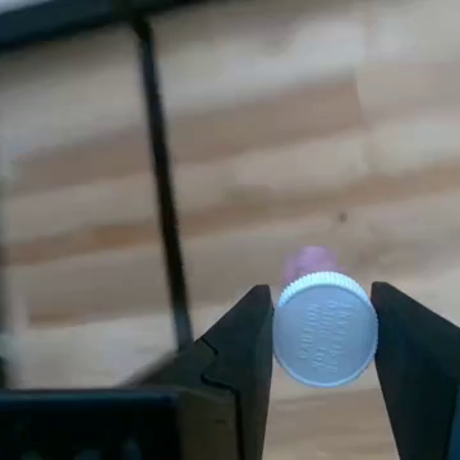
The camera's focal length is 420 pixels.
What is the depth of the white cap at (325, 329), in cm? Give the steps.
Physical size ≈ 2.7 cm
Endpoints: (325, 272), (325, 386)
Size in the image = 386 - 272 = 114 px
Depth = focal length · physical size / size in the image = 420 · 2.7 / 114 = 9.9 cm
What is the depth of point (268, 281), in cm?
25.3
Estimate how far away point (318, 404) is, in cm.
24.5
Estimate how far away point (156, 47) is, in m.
0.270
